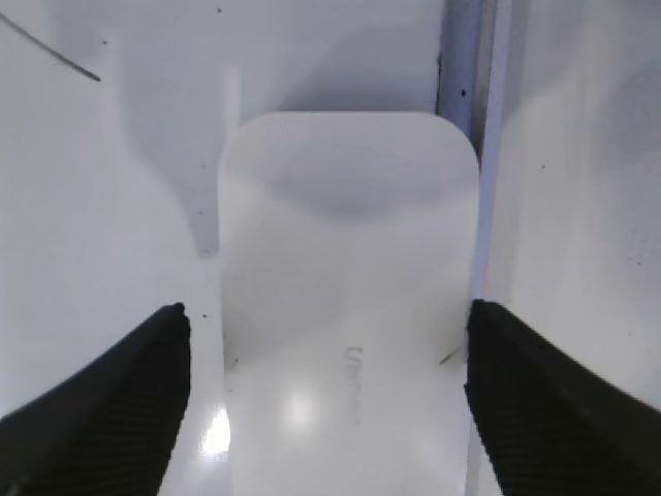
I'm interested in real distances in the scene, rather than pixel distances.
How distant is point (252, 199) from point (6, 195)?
7.6 centimetres

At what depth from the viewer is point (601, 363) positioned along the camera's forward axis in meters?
0.182

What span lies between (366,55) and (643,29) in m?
0.085

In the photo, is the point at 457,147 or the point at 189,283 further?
the point at 189,283

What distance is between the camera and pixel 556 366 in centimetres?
8.9

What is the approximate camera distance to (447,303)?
12.7cm

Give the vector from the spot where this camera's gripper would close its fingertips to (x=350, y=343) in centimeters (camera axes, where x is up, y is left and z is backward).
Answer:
(-0.3, -0.6, -0.6)

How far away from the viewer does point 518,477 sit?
9.5cm

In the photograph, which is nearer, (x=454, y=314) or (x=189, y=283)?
(x=454, y=314)

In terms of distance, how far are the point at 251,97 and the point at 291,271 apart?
0.164 ft

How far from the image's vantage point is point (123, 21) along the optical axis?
0.132 meters

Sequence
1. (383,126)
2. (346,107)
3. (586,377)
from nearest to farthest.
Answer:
(586,377)
(383,126)
(346,107)

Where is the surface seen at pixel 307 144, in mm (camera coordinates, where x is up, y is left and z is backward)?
(19, 6, -116)

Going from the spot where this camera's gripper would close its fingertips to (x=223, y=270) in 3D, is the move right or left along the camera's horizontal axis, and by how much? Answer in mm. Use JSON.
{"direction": "left", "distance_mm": 25}

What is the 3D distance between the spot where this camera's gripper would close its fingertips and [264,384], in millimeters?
21

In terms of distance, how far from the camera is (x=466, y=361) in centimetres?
13.1

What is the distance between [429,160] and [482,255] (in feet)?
0.191

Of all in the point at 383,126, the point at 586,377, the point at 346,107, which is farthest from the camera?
the point at 346,107

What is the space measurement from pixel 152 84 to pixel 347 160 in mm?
59

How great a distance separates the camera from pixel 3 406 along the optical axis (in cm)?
16.1

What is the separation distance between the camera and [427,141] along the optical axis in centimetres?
11.9

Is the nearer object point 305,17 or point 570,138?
point 305,17

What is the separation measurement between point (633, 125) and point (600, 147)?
0.012 metres

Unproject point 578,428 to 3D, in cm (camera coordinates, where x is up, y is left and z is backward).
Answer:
(-2.8, -3.5, -7.3)

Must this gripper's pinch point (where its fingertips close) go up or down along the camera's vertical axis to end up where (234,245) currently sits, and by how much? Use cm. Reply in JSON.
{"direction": "up", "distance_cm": 2.2}

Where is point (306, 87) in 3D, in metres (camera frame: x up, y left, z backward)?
(0.038, 0.007, -0.137)

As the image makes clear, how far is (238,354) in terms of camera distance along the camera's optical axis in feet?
0.407
